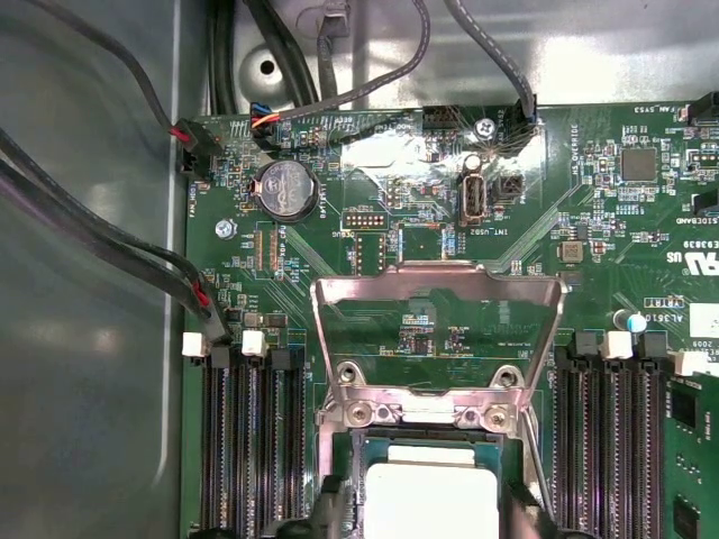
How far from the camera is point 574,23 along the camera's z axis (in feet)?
0.54

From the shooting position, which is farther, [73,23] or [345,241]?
[345,241]

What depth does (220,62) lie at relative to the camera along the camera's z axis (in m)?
0.17

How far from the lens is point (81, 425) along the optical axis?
117 millimetres

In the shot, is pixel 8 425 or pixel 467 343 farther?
pixel 467 343

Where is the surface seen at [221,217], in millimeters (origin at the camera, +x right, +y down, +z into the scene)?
(-49, -21, 155)

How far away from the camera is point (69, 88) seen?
0.369 feet

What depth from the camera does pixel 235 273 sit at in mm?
155

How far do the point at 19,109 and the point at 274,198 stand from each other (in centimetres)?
7.0

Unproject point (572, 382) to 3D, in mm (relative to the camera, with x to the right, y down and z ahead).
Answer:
(70, 35, 146)

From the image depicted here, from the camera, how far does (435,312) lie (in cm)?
15.1

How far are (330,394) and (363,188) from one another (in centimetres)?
7.1

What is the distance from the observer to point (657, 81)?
0.536ft

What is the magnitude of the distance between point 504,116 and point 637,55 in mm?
63

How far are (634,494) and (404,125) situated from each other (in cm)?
14.2

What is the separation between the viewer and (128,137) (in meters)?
0.13
